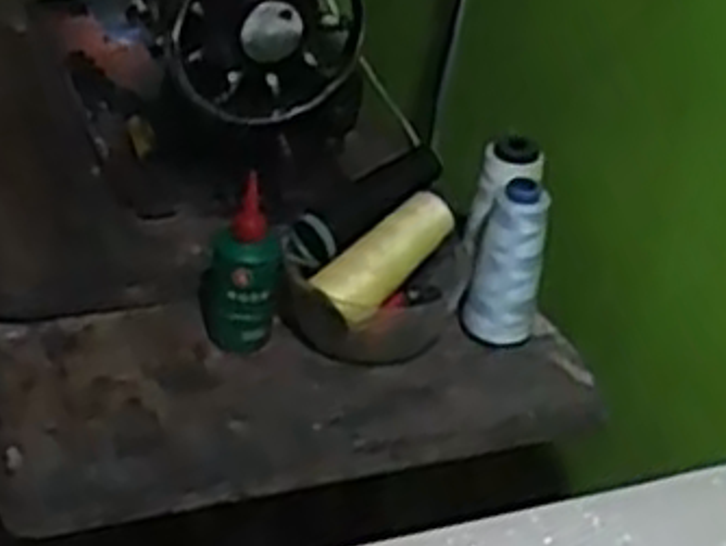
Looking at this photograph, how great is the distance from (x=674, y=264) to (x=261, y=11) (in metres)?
0.30

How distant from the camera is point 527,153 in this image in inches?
34.12

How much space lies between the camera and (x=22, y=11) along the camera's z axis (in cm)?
117.1

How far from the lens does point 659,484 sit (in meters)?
0.78

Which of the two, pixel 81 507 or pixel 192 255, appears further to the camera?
pixel 192 255

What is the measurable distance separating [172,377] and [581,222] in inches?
12.17

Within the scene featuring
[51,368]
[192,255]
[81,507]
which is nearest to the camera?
[81,507]

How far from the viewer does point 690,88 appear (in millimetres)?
836

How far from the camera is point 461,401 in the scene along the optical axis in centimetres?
83.2

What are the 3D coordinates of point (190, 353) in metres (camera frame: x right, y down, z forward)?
(-0.110, 0.051, 0.847)

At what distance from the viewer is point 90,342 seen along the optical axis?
0.85 metres

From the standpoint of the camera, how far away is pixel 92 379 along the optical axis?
2.673 feet

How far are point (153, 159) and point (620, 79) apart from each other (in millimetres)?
329

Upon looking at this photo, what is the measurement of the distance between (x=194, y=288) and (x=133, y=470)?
0.17 m

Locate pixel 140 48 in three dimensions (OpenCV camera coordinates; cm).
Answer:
(-18.6, -18.7, 110.2)

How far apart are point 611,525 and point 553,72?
1.115 feet

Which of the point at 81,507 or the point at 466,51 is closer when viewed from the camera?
the point at 81,507

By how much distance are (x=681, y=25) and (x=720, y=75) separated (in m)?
0.05

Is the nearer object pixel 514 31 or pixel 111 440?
pixel 111 440

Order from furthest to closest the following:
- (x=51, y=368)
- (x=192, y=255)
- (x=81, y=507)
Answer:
(x=192, y=255) > (x=51, y=368) > (x=81, y=507)

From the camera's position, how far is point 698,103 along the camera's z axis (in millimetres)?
829

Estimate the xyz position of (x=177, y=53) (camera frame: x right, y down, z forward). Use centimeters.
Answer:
(-12.0, -14.1, 85.2)

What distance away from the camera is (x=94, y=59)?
3.603ft
